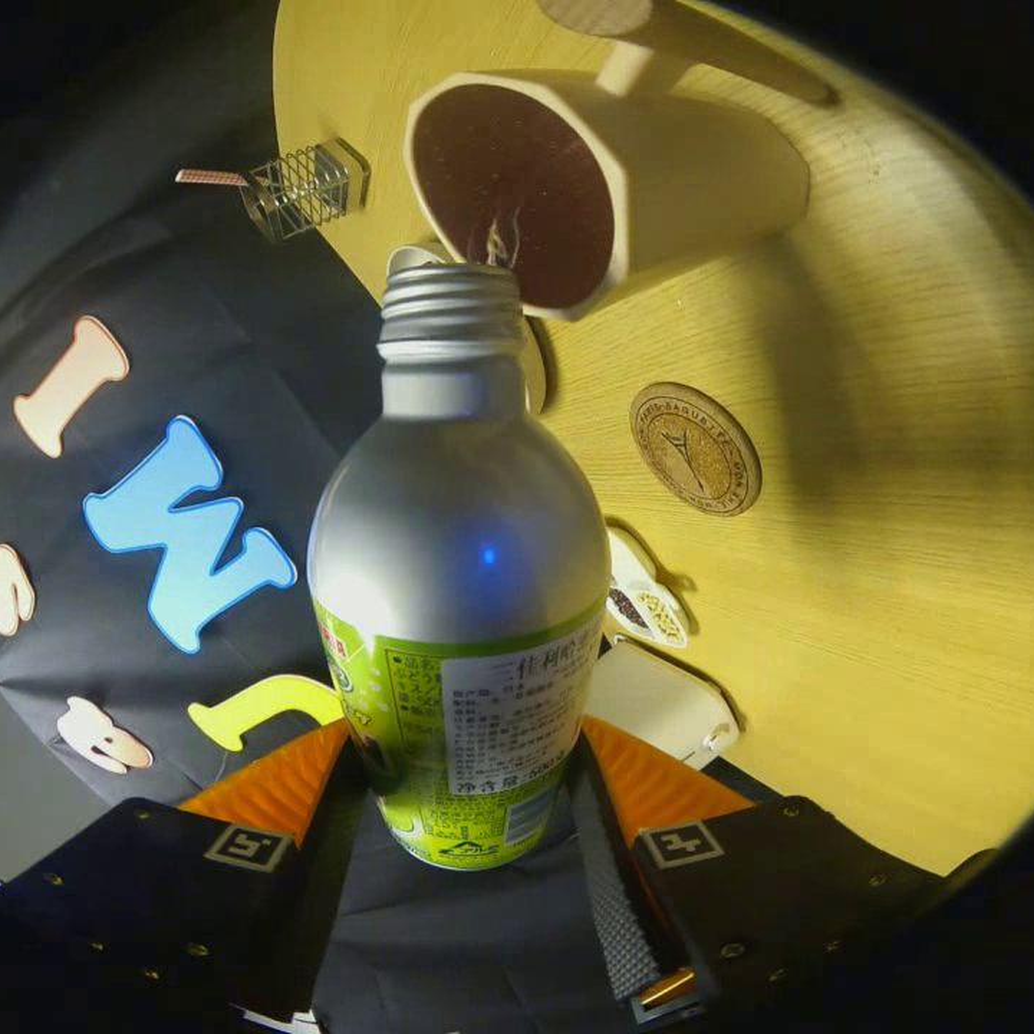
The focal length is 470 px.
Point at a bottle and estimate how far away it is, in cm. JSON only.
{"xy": [458, 540], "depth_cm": 7.4}
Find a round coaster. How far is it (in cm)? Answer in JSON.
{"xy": [701, 457], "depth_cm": 25.2}
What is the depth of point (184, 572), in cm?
66.1
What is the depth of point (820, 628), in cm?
24.0
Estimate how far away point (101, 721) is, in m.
0.699
